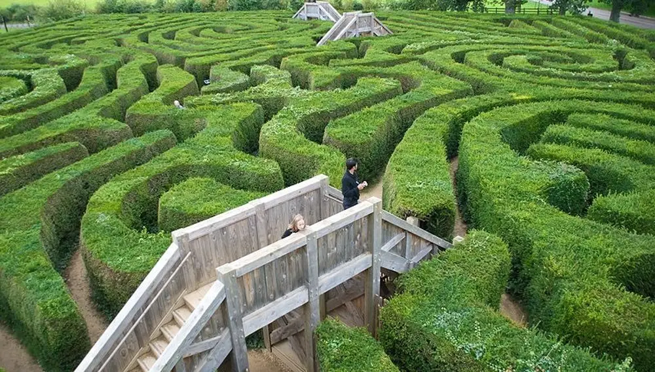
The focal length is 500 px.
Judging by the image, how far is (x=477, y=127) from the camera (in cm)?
1566

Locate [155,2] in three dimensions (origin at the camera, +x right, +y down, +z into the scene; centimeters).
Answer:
(-1960, -2091, 5681)

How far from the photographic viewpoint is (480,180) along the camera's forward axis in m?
12.6

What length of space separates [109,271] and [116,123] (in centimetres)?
851

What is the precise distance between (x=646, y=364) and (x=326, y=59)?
20.7 m

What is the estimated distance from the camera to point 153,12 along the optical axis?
4772 cm

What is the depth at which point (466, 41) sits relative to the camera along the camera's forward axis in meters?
27.5

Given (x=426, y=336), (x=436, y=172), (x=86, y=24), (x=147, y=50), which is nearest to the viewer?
(x=426, y=336)

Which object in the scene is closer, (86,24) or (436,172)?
(436,172)

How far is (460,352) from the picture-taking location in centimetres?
768

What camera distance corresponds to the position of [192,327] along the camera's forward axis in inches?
298

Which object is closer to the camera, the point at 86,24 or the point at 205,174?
the point at 205,174

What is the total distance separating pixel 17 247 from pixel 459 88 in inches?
618

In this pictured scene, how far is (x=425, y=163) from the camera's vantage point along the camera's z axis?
1357 cm

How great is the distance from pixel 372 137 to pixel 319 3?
92.6 ft

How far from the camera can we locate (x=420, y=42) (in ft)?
91.9

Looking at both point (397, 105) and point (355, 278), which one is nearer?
point (355, 278)

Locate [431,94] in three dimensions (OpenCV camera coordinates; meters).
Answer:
(3.95, -3.46, 18.95)

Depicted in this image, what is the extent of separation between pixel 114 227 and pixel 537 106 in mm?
13976

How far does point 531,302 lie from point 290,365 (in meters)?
5.21

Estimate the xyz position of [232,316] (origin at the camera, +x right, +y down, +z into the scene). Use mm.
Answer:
(-1537, 2117, 8094)

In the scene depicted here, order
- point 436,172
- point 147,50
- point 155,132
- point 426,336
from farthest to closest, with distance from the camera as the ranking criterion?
point 147,50
point 155,132
point 436,172
point 426,336

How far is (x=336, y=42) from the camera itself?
2870cm
